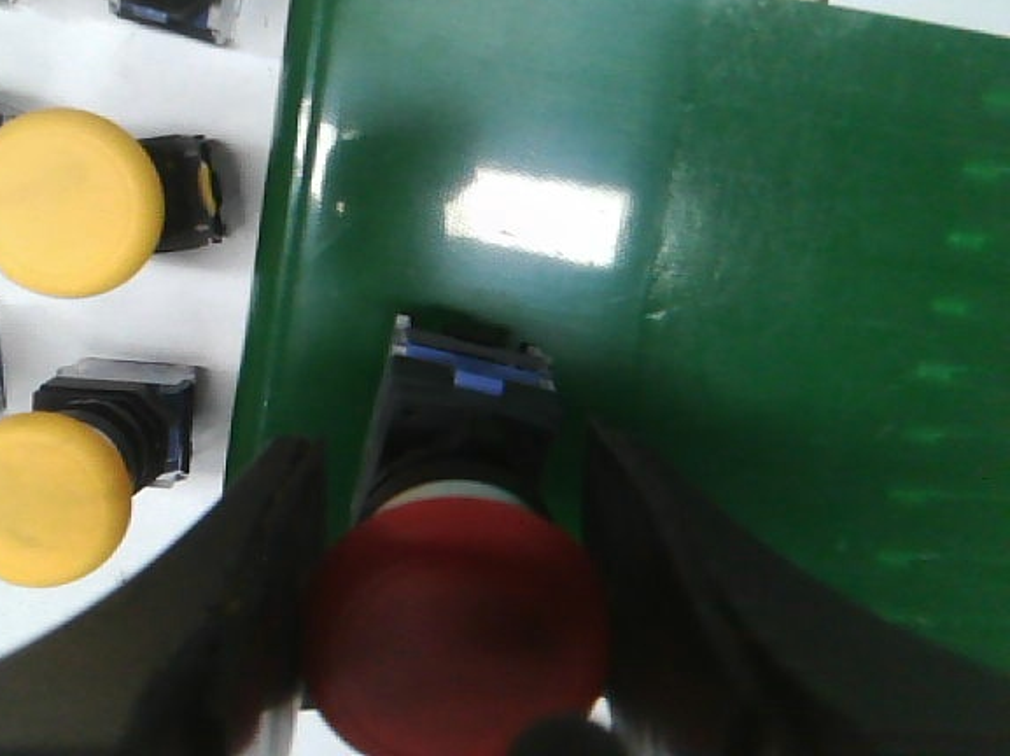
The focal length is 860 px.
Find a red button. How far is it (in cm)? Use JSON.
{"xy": [459, 625], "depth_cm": 10.4}
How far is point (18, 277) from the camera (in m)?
0.17
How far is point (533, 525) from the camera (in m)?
0.11
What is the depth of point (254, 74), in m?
0.24
